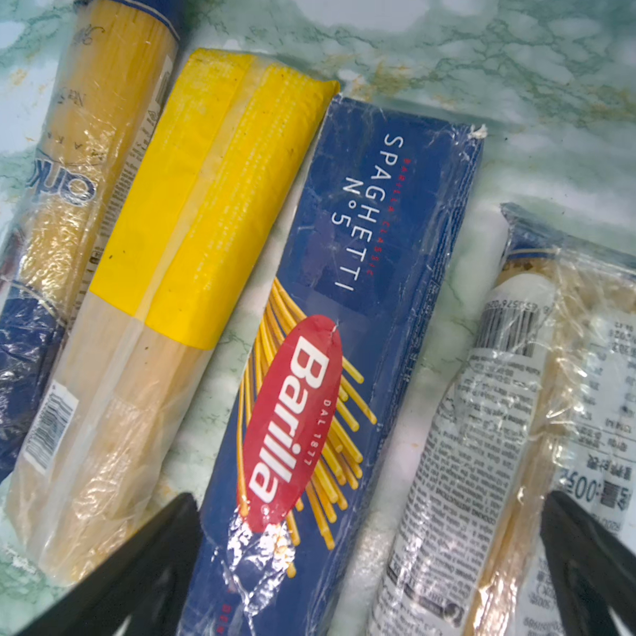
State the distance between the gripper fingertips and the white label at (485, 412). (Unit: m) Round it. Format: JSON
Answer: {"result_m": 0.07}
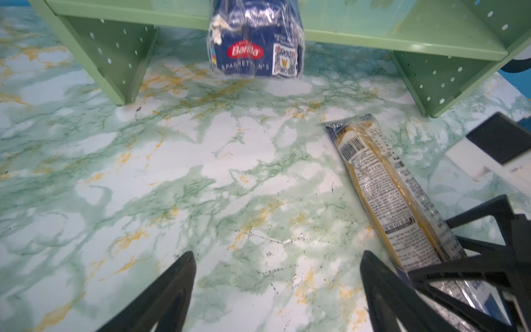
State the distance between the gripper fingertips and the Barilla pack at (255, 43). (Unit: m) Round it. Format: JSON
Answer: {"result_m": 0.12}
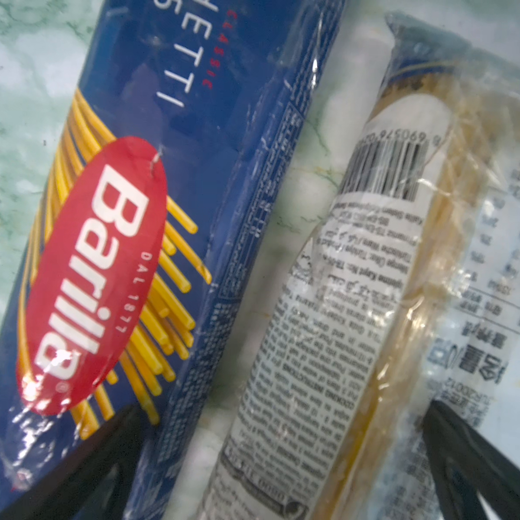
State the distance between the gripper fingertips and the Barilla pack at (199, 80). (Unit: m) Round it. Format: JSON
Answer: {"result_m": 0.10}
